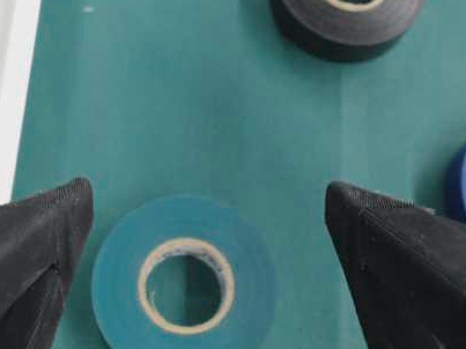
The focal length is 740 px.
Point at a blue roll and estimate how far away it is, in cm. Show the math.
Pixel: (176, 225)
Endpoints: (91, 289), (275, 289)
Span in the image = 275 - 91 = 184 px
Physical span ~ 7.1 cm
Depth = focal length * physical span / span in the image = 740 * 7.1 / 184 = 28.6 cm
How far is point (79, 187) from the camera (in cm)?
15.5
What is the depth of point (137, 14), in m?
0.337
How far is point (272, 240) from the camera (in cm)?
30.9
